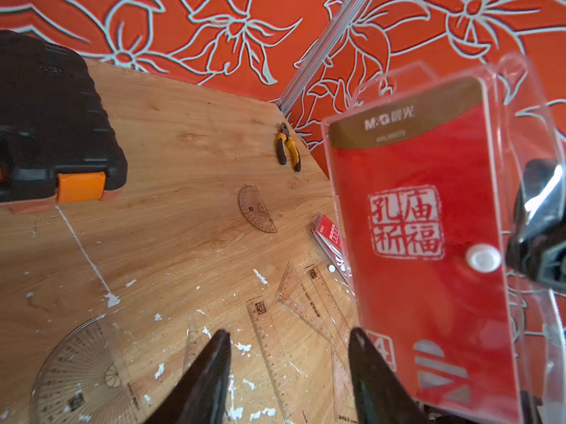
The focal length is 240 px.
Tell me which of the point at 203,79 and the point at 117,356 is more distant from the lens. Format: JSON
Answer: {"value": "point at 203,79"}
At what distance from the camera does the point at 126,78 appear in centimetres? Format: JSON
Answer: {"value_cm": 39.7}
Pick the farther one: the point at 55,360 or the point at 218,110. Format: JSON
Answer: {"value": "point at 218,110"}
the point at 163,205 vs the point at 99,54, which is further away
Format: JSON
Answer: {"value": "point at 99,54"}
